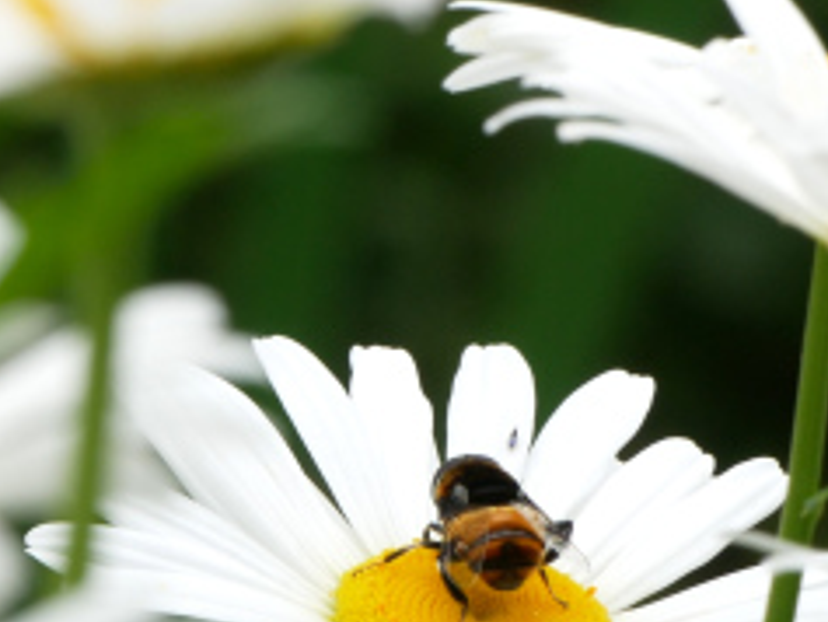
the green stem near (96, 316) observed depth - 24 centimeters
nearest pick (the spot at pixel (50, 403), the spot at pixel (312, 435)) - the spot at pixel (50, 403)
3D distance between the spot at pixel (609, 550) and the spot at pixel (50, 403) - 16 centimeters
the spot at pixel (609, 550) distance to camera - 39 centimeters
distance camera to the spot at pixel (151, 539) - 36 centimeters
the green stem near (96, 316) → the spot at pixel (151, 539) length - 12 centimeters
